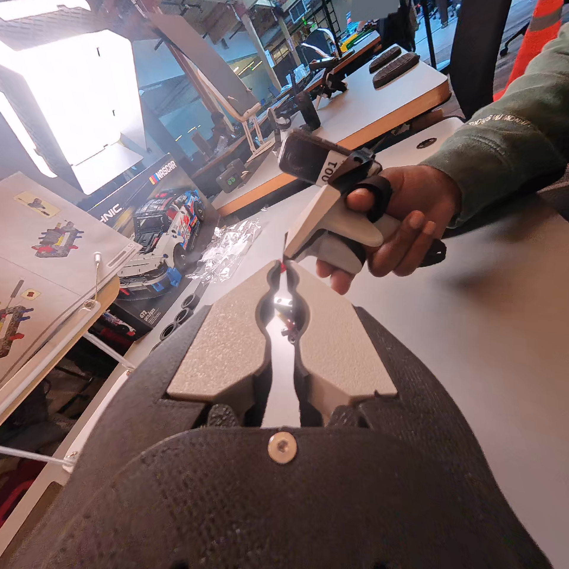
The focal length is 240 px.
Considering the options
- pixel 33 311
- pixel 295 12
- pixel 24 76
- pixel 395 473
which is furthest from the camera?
pixel 295 12

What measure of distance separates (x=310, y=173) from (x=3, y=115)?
0.55m

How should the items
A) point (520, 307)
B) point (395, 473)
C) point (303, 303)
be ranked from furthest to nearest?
point (520, 307) → point (303, 303) → point (395, 473)

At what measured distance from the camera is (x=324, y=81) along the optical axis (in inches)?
41.28

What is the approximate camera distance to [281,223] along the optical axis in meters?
0.59

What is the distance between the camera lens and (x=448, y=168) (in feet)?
0.74

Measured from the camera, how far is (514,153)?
0.22 m

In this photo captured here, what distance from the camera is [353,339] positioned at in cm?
8.1

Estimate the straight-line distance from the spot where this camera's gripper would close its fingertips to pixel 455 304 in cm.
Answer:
18.5

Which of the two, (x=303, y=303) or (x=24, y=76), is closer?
(x=303, y=303)

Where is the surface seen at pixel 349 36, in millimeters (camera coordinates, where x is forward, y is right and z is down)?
(2734, 748, -2836)

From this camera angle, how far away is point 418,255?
20.0 cm

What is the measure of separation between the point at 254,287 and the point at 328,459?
0.234 feet

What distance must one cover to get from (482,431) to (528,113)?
27.6cm

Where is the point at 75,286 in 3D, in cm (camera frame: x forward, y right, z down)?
(33.2, -29.1, 0.3)

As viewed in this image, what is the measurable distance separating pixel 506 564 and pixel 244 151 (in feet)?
11.88

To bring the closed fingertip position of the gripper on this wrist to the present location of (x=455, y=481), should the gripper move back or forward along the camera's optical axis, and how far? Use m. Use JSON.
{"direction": "back", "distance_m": 0.106}

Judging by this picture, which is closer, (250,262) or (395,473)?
(395,473)

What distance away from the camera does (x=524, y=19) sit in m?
2.48

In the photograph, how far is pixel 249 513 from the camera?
42 millimetres

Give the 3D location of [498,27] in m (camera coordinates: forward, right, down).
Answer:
(0.609, 0.547, -0.655)

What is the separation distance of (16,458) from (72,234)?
2.00 meters

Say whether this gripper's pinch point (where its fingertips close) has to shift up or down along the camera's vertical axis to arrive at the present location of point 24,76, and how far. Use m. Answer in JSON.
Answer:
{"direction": "up", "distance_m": 0.285}

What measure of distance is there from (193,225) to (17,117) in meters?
0.35

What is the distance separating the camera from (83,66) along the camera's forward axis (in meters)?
0.44

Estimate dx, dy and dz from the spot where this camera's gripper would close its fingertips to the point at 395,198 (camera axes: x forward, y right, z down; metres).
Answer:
(0.058, 0.098, -0.062)

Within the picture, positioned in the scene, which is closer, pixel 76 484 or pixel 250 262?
pixel 76 484
